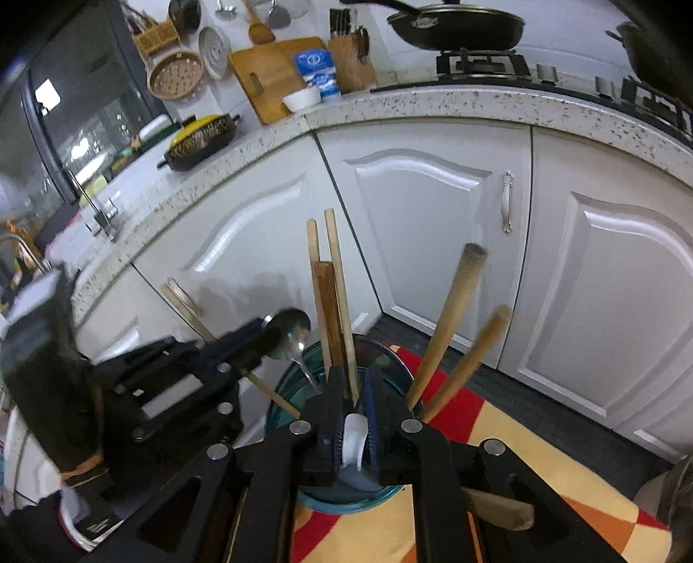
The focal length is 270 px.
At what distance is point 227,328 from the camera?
55.2cm

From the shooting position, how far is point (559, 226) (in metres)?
0.289

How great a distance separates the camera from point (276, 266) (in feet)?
1.929

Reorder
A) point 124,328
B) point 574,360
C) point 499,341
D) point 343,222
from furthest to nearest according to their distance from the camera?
1. point 343,222
2. point 499,341
3. point 574,360
4. point 124,328

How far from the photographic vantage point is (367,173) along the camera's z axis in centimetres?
50.3

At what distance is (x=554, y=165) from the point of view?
0.233 metres

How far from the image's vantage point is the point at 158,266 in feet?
1.294

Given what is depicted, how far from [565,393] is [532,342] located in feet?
0.668

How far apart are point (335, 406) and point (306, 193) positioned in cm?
56.3

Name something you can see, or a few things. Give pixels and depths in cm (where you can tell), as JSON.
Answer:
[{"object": "teal glass bowl", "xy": [338, 504]}, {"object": "wooden spoon", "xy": [502, 509], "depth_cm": 4.3}, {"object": "white ceramic spoon", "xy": [353, 438]}, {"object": "metal spoon", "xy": [292, 328], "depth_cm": 17.2}]

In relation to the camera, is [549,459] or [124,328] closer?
[549,459]

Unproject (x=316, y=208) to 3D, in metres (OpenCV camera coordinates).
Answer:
(-0.077, -0.234, 0.600)

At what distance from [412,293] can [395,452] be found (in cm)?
69.1

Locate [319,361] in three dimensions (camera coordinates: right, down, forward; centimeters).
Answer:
(-2.3, 4.2, 20.5)

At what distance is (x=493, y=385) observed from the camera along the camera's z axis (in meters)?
0.685

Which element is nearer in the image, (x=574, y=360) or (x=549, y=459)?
(x=549, y=459)

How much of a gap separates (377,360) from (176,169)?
0.844 m

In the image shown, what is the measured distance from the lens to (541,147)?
0.229 metres
